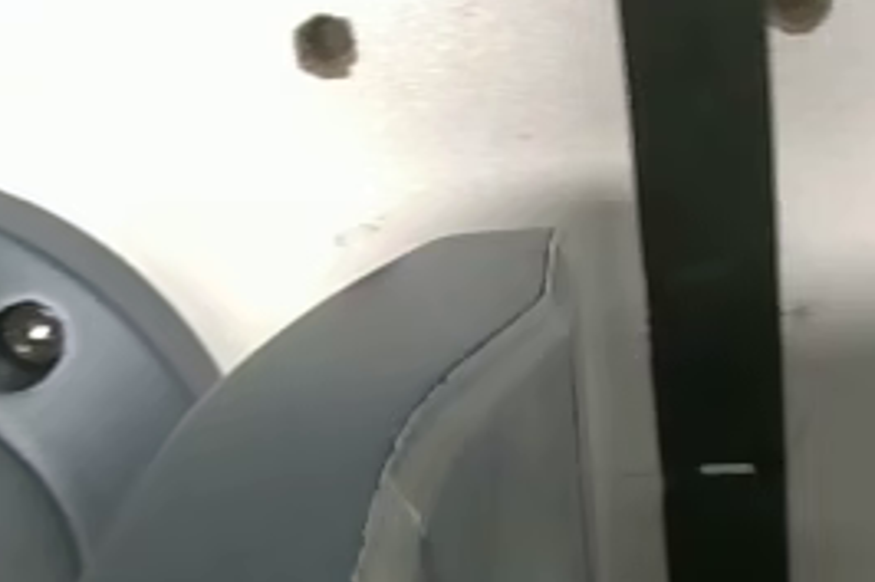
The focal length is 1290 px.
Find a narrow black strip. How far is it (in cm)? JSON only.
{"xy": [702, 291], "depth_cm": 19.0}
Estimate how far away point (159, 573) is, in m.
0.08
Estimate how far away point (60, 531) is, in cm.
18.5
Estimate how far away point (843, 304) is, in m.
0.19
